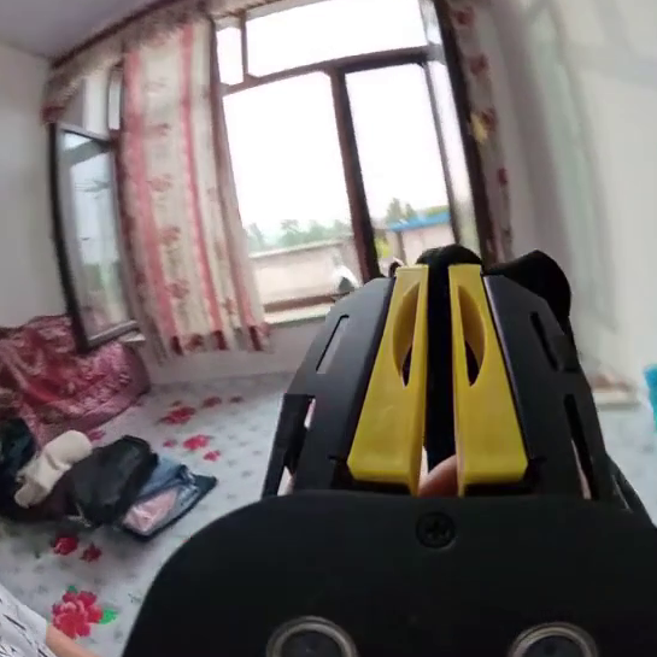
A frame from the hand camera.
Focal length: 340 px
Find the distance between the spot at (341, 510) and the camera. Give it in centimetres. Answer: 5.5cm.
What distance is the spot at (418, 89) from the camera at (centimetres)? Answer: 164.2cm.
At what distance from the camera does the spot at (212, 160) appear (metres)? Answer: 1.726m.
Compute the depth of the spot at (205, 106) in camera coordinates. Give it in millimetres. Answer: 1646mm.
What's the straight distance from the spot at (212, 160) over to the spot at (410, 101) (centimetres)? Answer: 119.9cm.
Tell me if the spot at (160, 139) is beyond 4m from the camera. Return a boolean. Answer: False
